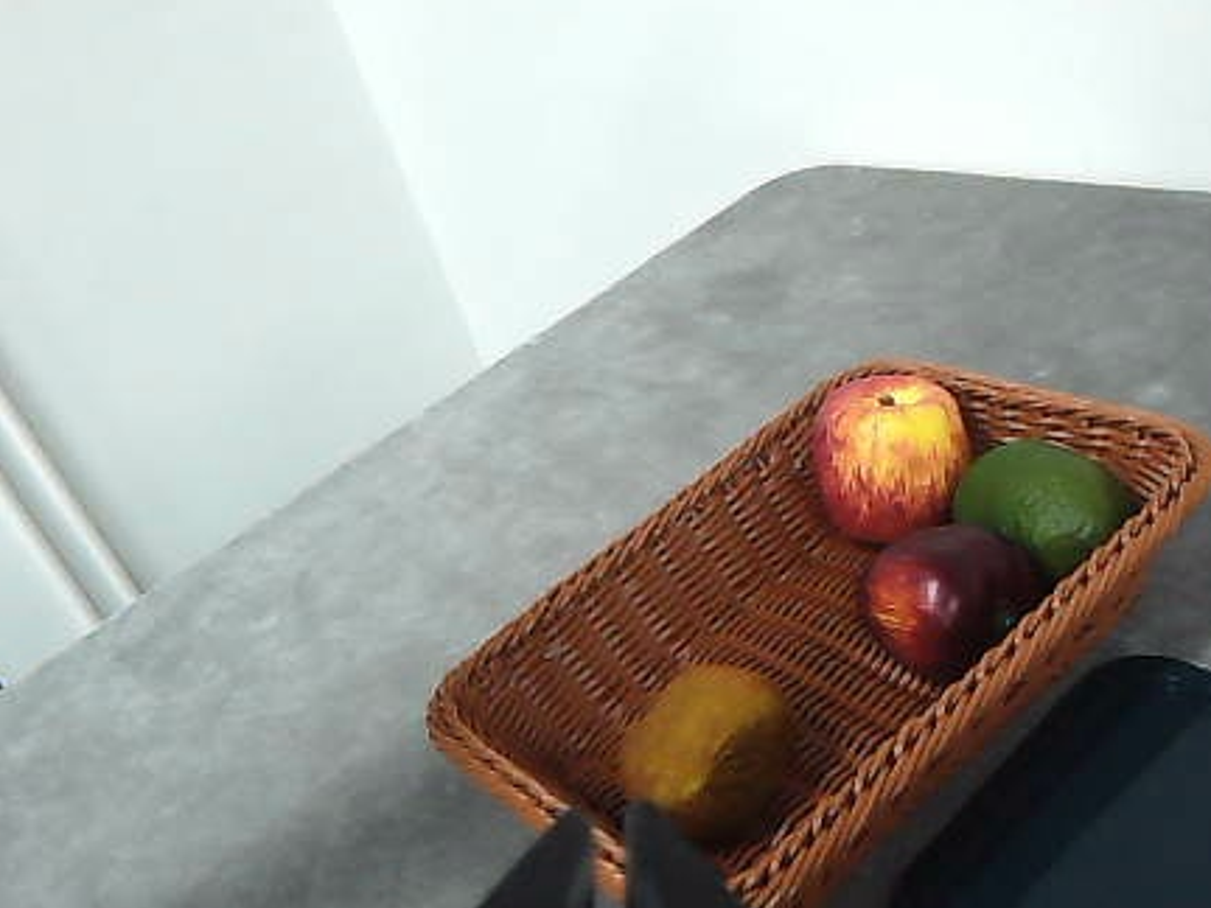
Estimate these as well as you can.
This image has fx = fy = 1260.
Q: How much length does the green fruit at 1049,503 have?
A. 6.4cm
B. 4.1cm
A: A.
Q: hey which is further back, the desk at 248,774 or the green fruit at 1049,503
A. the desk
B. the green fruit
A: A.
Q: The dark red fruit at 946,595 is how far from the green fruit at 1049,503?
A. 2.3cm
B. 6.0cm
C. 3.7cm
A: B.
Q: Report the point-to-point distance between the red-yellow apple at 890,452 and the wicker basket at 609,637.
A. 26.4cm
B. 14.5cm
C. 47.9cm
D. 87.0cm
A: B.
